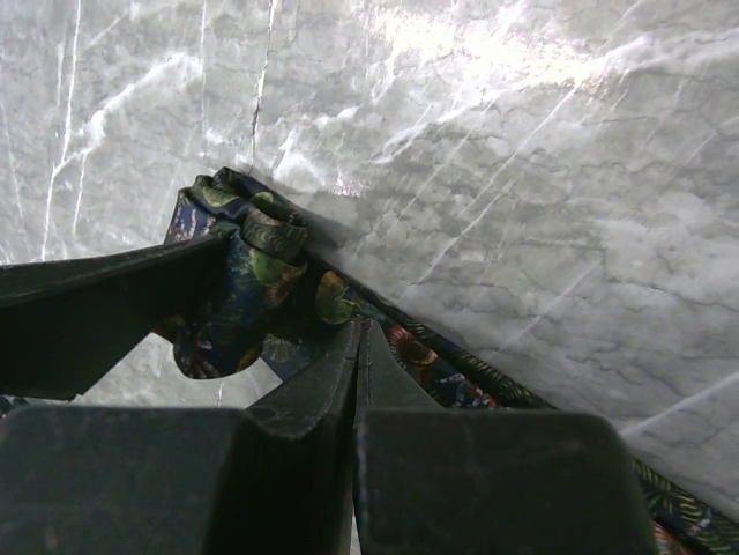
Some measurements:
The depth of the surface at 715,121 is 10.2cm.
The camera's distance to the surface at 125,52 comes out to 20.9cm.
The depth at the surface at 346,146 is 15.6cm.
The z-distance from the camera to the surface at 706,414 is 11.8cm.
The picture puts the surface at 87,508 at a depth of 3.0cm.
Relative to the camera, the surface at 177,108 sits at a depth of 19.9cm.
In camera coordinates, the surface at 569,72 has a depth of 11.5cm.
